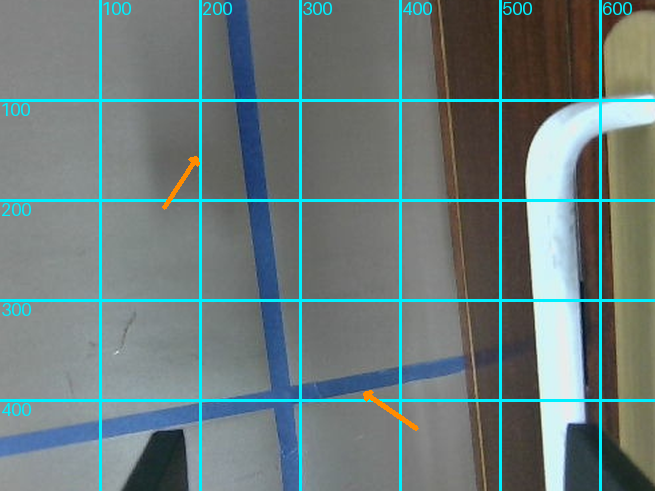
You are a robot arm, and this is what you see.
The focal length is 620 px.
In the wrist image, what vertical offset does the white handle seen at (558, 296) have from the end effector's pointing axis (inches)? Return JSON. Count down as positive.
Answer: {"down_in": -1.4}
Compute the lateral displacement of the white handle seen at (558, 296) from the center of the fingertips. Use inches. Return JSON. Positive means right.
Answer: {"right_in": 2.0}
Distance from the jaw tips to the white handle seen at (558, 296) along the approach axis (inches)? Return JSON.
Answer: {"answer_in": 0.4}
